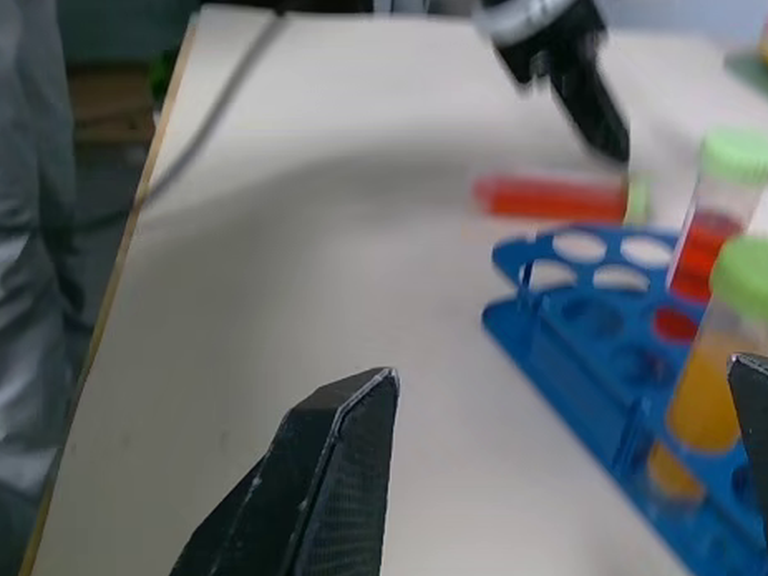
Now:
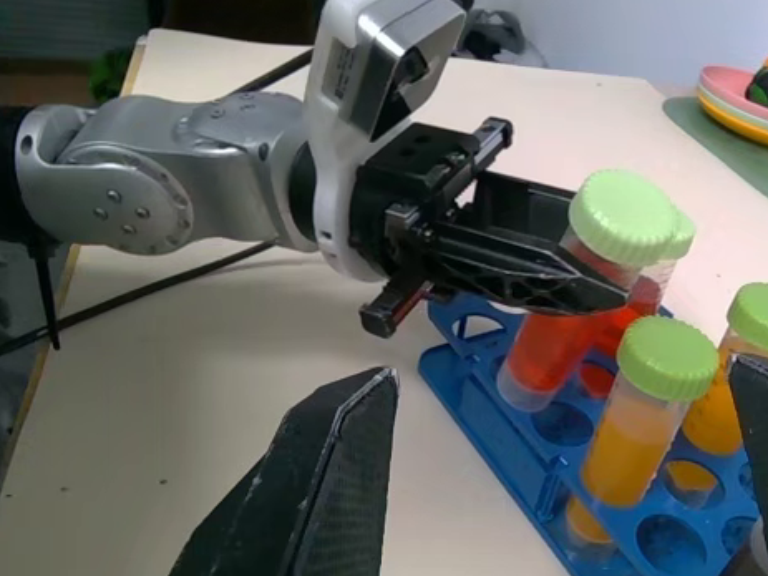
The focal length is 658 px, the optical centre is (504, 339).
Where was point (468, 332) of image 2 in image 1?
[534, 281]
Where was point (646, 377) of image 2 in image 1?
[747, 299]
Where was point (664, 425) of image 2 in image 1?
hidden
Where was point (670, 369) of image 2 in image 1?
out of view
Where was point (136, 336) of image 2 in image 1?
[194, 292]
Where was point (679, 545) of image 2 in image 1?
out of view
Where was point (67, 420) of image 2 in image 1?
[126, 374]
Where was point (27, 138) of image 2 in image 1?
moved
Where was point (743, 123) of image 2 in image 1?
out of view
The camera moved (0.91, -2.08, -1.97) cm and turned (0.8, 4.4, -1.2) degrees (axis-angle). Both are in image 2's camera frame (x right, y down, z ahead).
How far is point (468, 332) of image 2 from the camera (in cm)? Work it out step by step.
Match in image 1: (534, 281)
Lens distortion: small
Without the rotation = (534, 281) rotated by (-0.8, -4.4, 1.2) degrees = (485, 290)
Shift in y = 290 − 332 = -42 px
Pixels from centre = 290 − 339 = -49 px
Depth = (focal length × move down − pixels from centre × move ahead) / shift = (658 × (-2.08) − (-49) × (-1.97)) / (-42) = (-1368.64 − 96.53) / (-42) = -1465.17 / (-42) = 34.9 cm
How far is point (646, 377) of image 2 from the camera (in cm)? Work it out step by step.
Match in image 1: (747, 299)
Lens distortion: small
Without the rotation = (747, 299) rotated by (-0.8, -4.4, 1.2) degrees = (692, 314)
Shift in y = 314 − 377 = -63 px
Pixels from centre = 314 − 339 = -25 px
Depth = (focal length × move down − pixels from centre × move ahead) / shift = (658 × (-2.08) − (-25) × (-1.97)) / (-63) = (-1368.64 − 49.25) / (-63) = -1417.89 / (-63) = 22.5 cm
